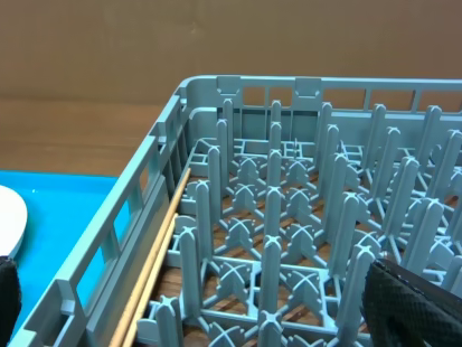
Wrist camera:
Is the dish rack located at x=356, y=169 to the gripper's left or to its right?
Right.
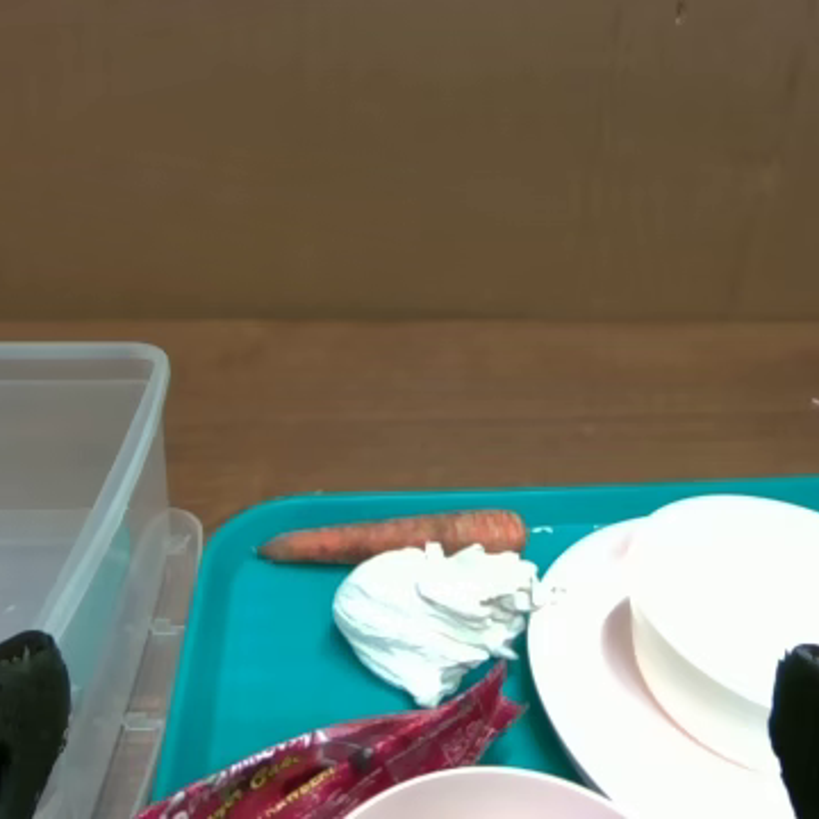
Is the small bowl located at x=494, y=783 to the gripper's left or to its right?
Right.
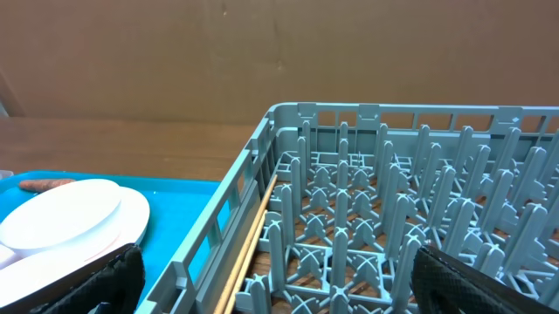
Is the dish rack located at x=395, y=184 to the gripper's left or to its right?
Right.
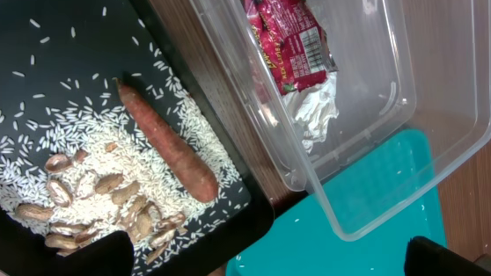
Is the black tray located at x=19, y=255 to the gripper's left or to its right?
Left.
